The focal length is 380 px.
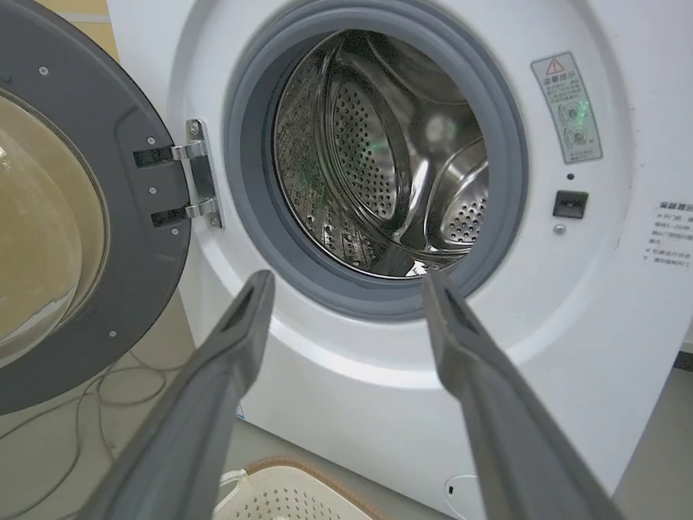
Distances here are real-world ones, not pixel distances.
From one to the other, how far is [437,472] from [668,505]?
1.204 feet

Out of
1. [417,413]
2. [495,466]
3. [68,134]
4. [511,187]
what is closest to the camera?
[495,466]

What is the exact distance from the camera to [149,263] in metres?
0.459

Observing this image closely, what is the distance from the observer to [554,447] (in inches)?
2.42

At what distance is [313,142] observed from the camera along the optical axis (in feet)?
2.584

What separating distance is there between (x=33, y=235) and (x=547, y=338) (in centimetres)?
48.2

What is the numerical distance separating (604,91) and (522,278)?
16.1 cm

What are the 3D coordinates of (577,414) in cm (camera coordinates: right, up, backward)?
(22.0, -14.7, -35.3)

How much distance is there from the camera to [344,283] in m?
0.487

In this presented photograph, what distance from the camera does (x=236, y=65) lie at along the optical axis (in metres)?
0.398

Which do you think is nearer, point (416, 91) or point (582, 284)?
point (582, 284)

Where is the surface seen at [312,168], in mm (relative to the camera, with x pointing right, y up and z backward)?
(-71, 191, -785)

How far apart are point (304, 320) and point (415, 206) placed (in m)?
0.379

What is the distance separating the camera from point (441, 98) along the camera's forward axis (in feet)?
2.151

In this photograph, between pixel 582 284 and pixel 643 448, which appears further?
pixel 643 448

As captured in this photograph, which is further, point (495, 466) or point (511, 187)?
point (511, 187)

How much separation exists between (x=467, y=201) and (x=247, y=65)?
471 mm

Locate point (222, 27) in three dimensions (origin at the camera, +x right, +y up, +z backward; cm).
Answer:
(-12.9, 24.3, -38.5)

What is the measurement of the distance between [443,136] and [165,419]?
70.3cm

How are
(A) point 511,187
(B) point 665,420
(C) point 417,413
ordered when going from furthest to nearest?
(B) point 665,420, (C) point 417,413, (A) point 511,187

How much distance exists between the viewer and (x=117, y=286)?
445 mm

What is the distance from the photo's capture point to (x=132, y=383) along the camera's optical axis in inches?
32.43

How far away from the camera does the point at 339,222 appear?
0.787 metres
